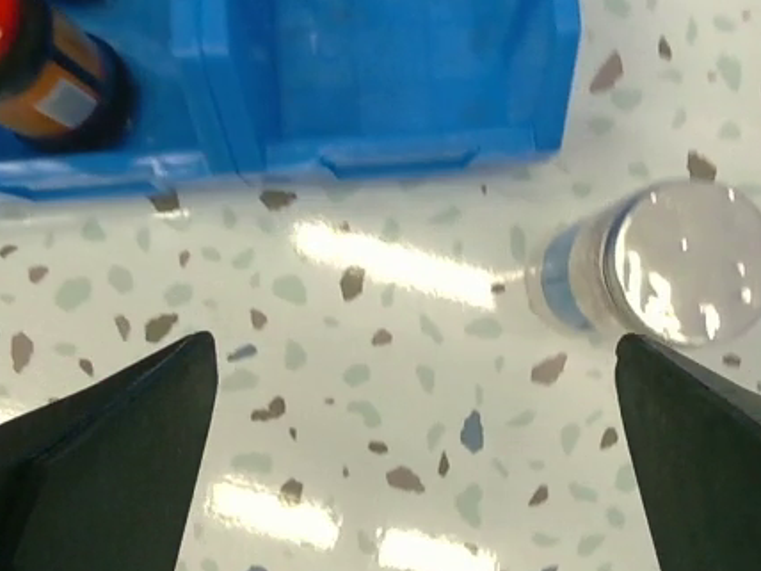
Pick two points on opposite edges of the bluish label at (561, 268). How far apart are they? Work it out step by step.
Physical size: about 4.2 cm
Edges: (558, 236), (569, 326)
Size in pixels = sqrt((569 - 558)^2 + (326 - 236)^2) = 91 px
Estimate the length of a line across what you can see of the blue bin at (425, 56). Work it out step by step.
Physical size: about 14.8 cm
Edges: (201, 3), (576, 3)
Size in pixels = 576 - 201 = 375 px
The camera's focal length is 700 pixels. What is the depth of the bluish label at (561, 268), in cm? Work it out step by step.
Distance from the camera = focal length * physical size / size in pixels = 700 * 4.2 / 91 = 32.3 cm
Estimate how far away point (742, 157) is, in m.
0.391
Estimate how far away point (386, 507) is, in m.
0.371
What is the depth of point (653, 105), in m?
0.391
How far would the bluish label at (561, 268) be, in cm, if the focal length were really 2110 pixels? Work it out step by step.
Distance from the camera = focal length * physical size / size in pixels = 2110 * 4.2 / 91 = 97.4 cm
